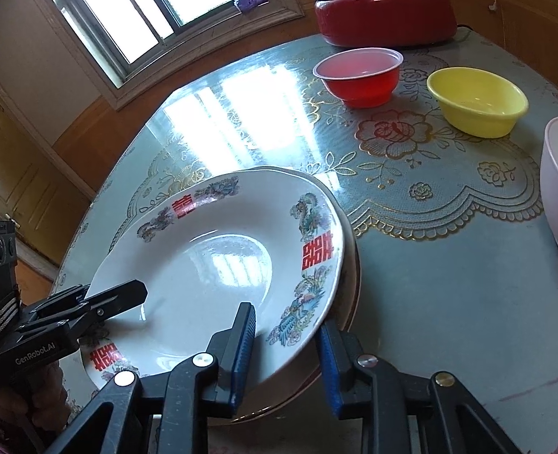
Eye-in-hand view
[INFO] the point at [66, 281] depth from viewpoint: 370 millimetres.
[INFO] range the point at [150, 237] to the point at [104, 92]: 1911 millimetres.
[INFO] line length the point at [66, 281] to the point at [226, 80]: 618 millimetres.
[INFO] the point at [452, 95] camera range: 234 millimetres.
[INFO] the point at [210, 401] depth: 62 millimetres.
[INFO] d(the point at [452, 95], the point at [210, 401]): 354 millimetres.
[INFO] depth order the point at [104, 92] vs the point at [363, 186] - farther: The point at [104, 92].
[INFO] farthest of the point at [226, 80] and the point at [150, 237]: The point at [226, 80].
